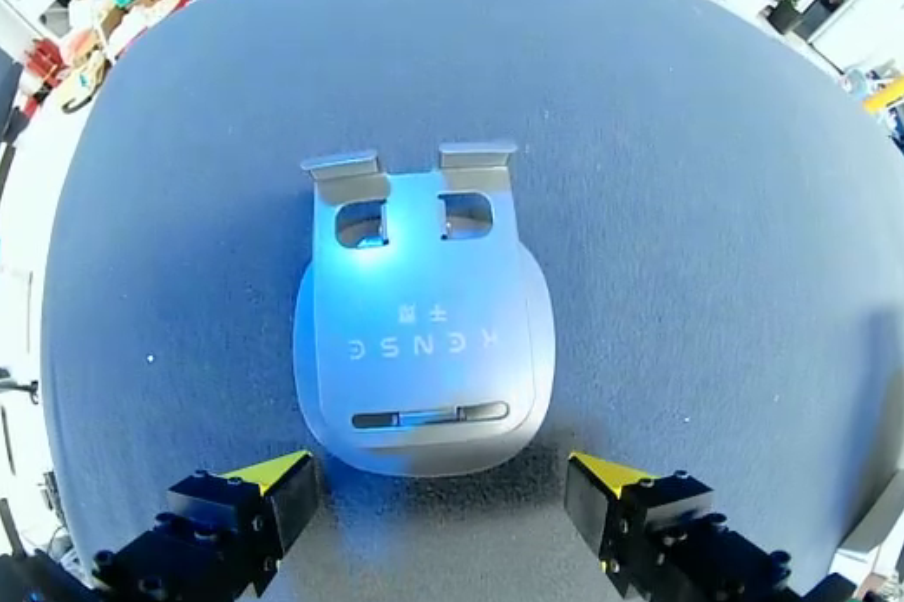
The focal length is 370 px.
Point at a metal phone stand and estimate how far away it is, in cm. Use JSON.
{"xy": [424, 337], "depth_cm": 9.5}
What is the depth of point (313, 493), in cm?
9.9
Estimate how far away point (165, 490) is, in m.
0.105
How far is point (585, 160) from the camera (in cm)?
12.0
